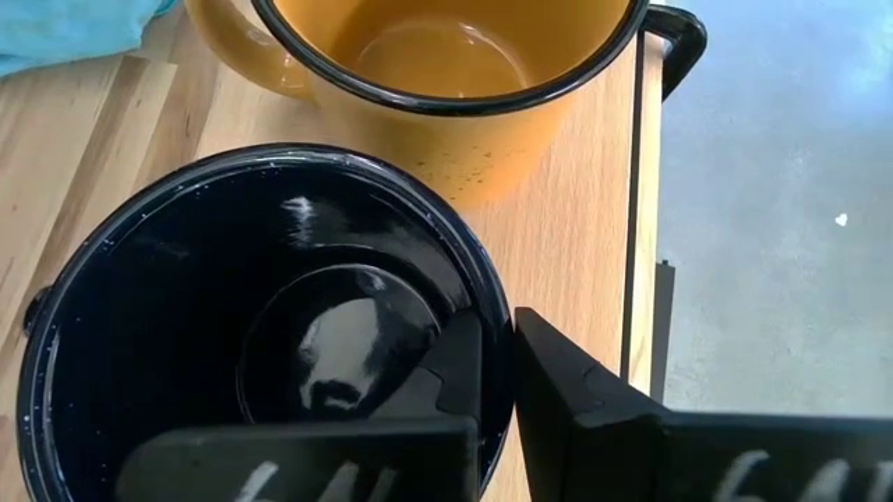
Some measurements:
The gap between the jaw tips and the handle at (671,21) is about 38.4 cm.
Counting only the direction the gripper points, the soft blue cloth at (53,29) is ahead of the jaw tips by 27.5 cm.
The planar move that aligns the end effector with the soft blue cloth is 31.0 cm to the left and 9.3 cm up.
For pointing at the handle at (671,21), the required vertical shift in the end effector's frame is up.
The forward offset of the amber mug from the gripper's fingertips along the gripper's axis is 12.0 cm.
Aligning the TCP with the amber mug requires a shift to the left.
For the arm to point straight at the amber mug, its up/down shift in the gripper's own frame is 5.7 cm up.
